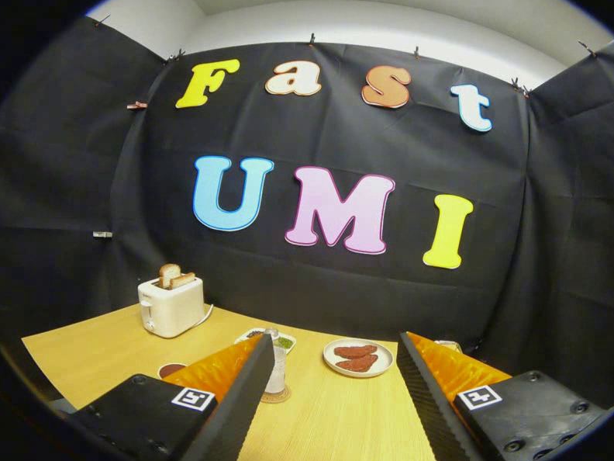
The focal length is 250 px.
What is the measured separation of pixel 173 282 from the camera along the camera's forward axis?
2.124ft

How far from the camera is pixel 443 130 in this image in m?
0.786

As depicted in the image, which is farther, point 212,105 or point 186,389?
point 212,105

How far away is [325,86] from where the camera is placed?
33.02 inches

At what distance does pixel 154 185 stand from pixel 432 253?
1.164 meters

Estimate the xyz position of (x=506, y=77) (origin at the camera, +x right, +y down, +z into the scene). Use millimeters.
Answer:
(974, -928, 745)

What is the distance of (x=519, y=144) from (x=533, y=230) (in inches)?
17.06

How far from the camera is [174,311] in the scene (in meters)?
0.615

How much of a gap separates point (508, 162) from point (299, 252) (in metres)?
0.923

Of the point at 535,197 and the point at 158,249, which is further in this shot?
the point at 158,249

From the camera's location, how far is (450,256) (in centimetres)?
79.1

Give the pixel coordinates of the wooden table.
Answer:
(334, 433)

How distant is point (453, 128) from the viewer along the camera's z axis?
2.560 ft

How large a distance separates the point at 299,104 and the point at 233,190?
0.445 metres

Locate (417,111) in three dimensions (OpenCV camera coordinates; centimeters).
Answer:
(40.1, -52.5, 79.8)

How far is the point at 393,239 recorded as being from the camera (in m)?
0.817

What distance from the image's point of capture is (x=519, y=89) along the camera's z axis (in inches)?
28.14

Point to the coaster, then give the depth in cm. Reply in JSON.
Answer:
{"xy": [277, 396], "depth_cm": 43.2}

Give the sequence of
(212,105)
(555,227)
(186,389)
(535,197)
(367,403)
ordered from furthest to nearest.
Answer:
(212,105)
(535,197)
(555,227)
(367,403)
(186,389)
